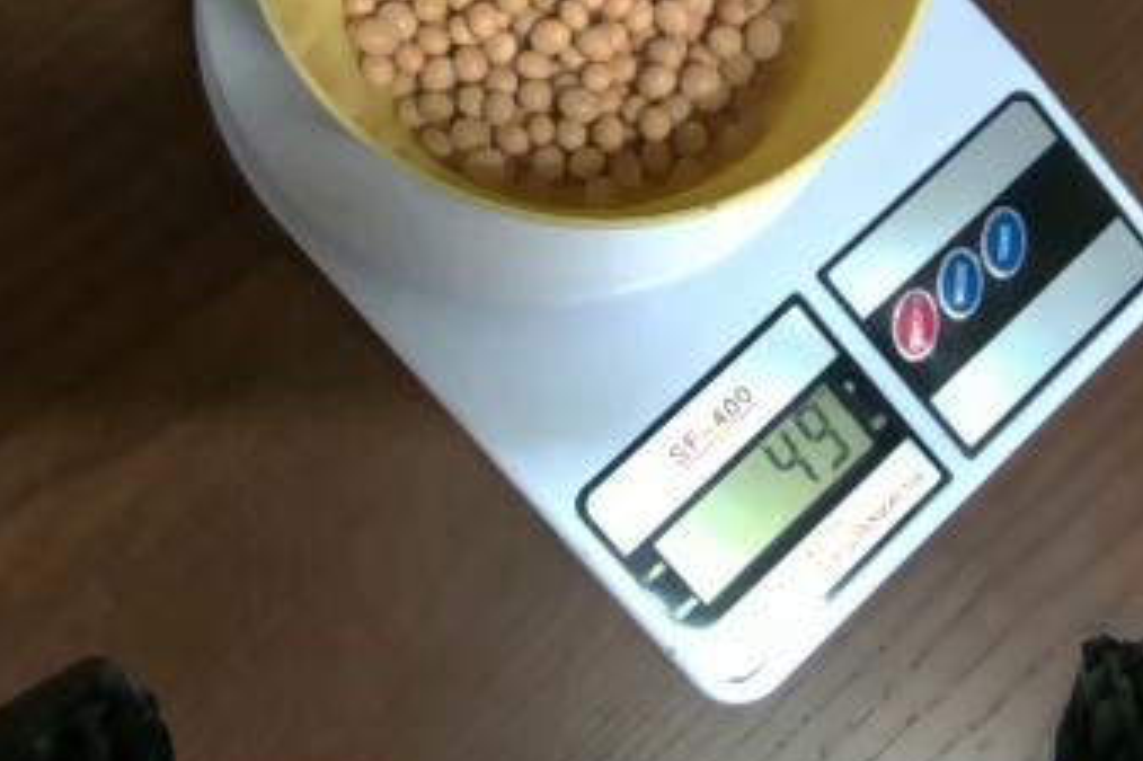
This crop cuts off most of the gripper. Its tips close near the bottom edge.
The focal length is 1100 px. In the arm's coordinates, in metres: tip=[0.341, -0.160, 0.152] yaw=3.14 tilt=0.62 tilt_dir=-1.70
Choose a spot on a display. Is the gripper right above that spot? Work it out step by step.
Display: pixel (796, 458)
Spot straight below the gripper: (547, 595)
Gap right in the picture ≈ 0.053 m
Gap up in the picture ≈ 0.031 m
Picture right, in the arm's axes = (cos(yaw), sin(yaw)) = (cos(3.14), sin(3.14)) = (-1.000, 0.002)
Picture up, in the arm's axes = (-sin(yaw), cos(yaw)) = (-0.002, -1.000)
Move = gap right × picture right + gap up × picture up = 0.053 × (-1.000, 0.002) + 0.031 × (-0.002, -1.000) = (-0.053, -0.031) m
Goal = tip + move = (0.341, -0.160) + (-0.053, -0.031) = (0.288, -0.191) m
Length of the move = √((-0.053)² + (-0.031)²) = 0.061 m
Lined up (within 0.02 m)? 0.061 ≥ 0.02, so no
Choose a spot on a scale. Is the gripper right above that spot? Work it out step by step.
Scale: pixel (982, 65)
Spot straight below the gripper: (547, 595)
Gap right in the picture ≈ 0.097 m
Gap up in the picture ≈ 0.122 m
Picture right, in the arm's axes = (cos(yaw), sin(yaw)) = (cos(3.14), sin(3.14)) = (-1.000, 0.002)
Picture up, in the arm's axes = (-sin(yaw), cos(yaw)) = (-0.002, -1.000)
Move = gap right × picture right + gap up × picture up = 0.097 × (-1.000, 0.002) + 0.122 × (-0.002, -1.000) = (-0.097, -0.122) m
Goal = tip + move = (0.341, -0.160) + (-0.097, -0.122) = (0.244, -0.282) m
Length of the move = √((-0.097)² + (-0.122)²) = 0.156 m
Lined up (within 0.02 m)? 0.156 ≥ 0.02, so no
